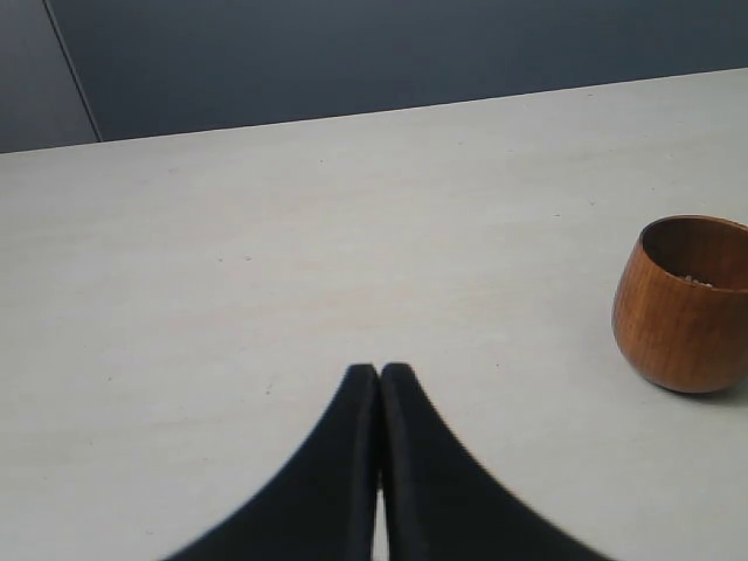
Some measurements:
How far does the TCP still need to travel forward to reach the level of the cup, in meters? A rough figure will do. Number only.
0.15
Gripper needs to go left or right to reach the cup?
right
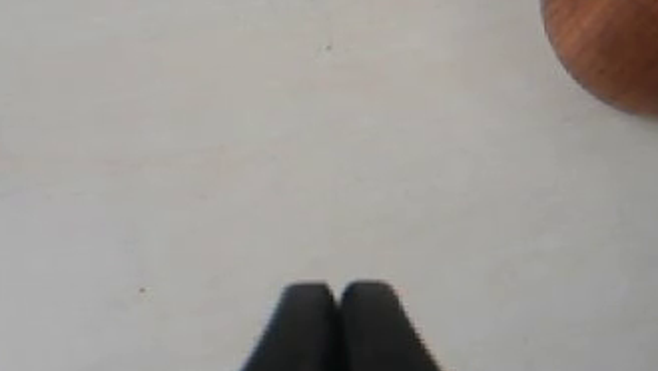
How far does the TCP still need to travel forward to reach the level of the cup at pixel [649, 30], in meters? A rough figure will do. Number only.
0.14
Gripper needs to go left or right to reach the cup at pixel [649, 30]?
right
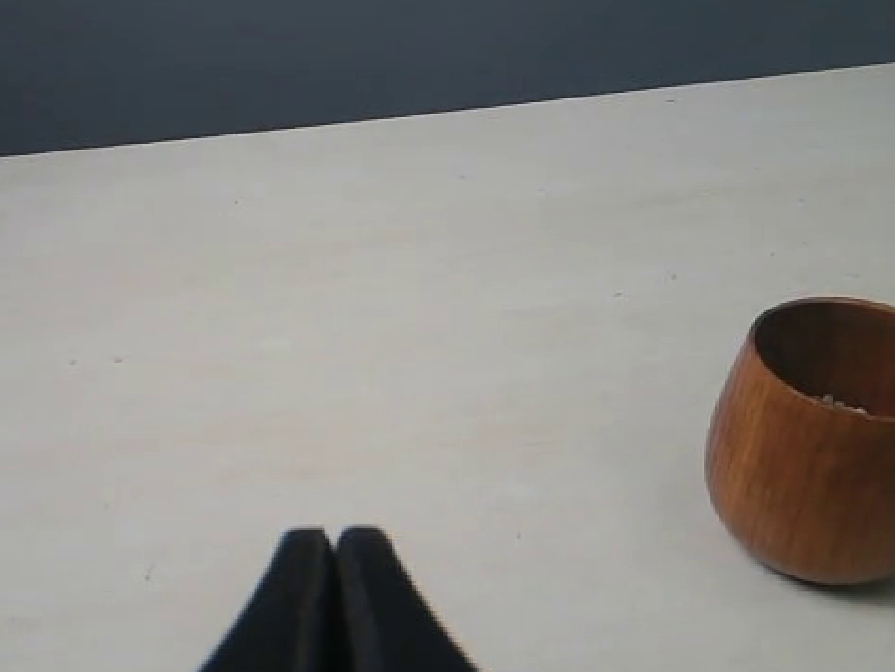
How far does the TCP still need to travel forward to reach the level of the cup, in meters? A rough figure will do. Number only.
0.15
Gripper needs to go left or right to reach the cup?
right
